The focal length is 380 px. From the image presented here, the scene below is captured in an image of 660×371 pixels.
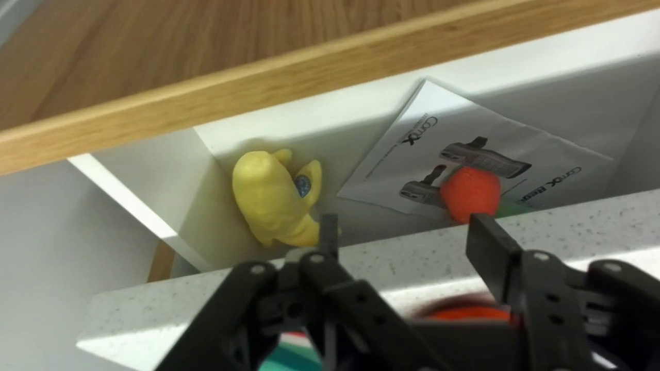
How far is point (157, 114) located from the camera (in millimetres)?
136

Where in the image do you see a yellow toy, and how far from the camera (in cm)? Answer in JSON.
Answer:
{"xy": [268, 198], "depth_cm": 28.4}

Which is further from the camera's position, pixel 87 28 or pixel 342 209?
pixel 342 209

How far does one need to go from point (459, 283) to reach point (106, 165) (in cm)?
18.1

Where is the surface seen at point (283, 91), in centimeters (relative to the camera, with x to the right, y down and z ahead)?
(-1.7, -3.3, 13.2)

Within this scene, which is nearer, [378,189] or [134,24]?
[134,24]

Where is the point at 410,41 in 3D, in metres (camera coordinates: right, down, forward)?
(0.025, -0.046, 0.120)

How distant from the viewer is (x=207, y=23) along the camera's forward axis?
0.152 meters

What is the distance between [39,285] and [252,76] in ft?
0.709

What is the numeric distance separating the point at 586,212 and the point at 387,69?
0.424 ft

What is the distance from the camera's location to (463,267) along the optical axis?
181 millimetres

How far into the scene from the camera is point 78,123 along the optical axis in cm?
13.8

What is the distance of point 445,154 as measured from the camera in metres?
0.335

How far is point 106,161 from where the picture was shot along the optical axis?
188 millimetres

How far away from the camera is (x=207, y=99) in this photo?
5.21 inches

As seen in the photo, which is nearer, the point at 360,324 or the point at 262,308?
the point at 360,324

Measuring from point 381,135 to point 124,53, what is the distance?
0.689 ft

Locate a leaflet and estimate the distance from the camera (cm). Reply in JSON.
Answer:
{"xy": [412, 150], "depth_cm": 33.0}

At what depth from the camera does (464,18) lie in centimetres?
11.5
